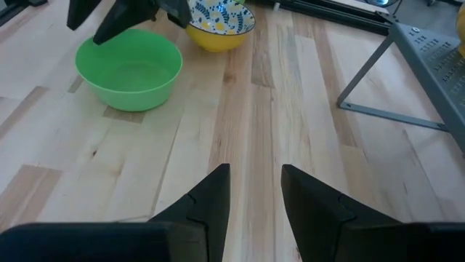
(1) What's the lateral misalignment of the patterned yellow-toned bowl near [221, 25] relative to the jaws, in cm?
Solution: Estimate: 3.3 centimetres left.
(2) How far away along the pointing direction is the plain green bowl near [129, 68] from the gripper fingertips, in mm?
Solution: Approximately 243 millimetres.
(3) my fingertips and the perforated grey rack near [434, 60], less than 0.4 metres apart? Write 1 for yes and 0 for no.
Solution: 1
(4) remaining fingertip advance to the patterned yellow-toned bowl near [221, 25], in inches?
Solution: Something like 14.2 inches.
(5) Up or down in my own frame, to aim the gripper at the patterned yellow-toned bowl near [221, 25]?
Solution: Move up.
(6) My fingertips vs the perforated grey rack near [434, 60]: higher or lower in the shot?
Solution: The fingertips are lower in the shot.
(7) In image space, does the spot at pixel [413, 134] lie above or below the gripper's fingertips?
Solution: The spot at pixel [413, 134] appears above the gripper's fingertips in the shot.
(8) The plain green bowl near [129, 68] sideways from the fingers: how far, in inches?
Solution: Close to 6.2 inches left.
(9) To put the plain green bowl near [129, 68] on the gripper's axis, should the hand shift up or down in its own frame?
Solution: Go up.
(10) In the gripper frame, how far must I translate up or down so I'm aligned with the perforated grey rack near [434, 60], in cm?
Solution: The gripper should go 4.1 centimetres up.
